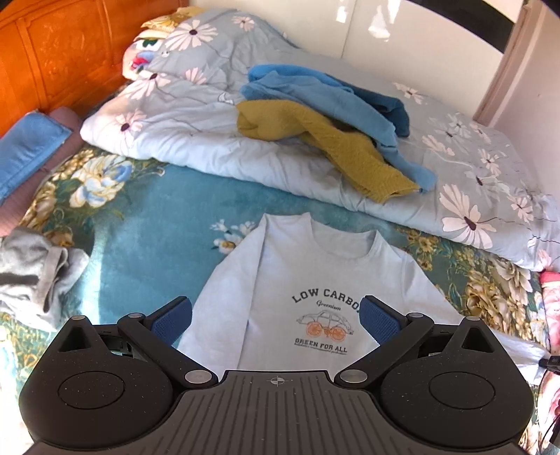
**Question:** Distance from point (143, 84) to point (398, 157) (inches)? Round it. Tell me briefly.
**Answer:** The segment joining point (398, 157) and point (143, 84) has a length of 32 inches.

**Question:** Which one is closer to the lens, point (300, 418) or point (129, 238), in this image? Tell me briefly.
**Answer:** Comparing point (300, 418) with point (129, 238), the nearer to the camera is point (300, 418).

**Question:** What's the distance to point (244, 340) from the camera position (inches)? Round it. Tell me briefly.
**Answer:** The estimated depth of point (244, 340) from the camera is 16 inches.

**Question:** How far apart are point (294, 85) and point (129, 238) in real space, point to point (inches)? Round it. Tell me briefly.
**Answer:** The estimated distance from point (129, 238) to point (294, 85) is 19 inches.

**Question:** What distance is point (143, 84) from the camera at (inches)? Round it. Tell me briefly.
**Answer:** Point (143, 84) has a depth from the camera of 26 inches.

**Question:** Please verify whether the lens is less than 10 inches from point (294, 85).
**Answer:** no

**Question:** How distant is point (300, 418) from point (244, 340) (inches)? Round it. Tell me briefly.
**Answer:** The real-world distance between point (244, 340) and point (300, 418) is approximately 15 inches.

